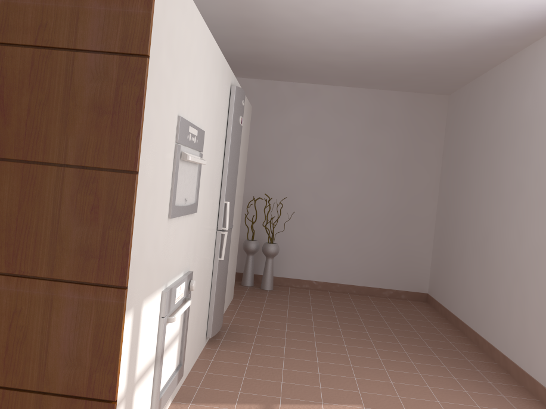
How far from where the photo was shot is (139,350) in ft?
6.81

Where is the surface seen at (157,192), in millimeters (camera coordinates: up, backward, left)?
(47, -2090, 461)

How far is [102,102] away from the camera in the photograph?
1801 millimetres

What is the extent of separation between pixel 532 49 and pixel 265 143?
3208mm

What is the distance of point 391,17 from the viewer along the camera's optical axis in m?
3.81

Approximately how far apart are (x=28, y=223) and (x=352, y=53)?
3751 mm

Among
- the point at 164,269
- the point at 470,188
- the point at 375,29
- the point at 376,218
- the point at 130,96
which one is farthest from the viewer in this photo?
the point at 376,218

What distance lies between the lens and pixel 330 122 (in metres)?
6.45

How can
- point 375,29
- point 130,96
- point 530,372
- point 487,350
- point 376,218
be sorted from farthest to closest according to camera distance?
point 376,218 > point 487,350 > point 375,29 > point 530,372 > point 130,96

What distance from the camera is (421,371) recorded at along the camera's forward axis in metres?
3.78

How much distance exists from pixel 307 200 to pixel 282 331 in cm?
235

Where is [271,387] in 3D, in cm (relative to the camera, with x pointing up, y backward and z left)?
(-110, -317, 1)

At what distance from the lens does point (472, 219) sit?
201 inches

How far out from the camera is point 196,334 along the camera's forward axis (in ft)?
11.2

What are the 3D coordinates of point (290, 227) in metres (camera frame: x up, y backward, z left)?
(-0.28, -6.51, -0.22)

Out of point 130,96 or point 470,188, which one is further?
point 470,188

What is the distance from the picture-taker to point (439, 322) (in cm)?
537

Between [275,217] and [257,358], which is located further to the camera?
[275,217]

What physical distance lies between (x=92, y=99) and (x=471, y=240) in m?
4.19

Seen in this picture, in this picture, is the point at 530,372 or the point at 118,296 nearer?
the point at 118,296

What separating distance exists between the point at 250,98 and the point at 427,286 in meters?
3.14

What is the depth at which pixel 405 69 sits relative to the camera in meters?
5.31

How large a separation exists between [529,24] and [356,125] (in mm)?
2858
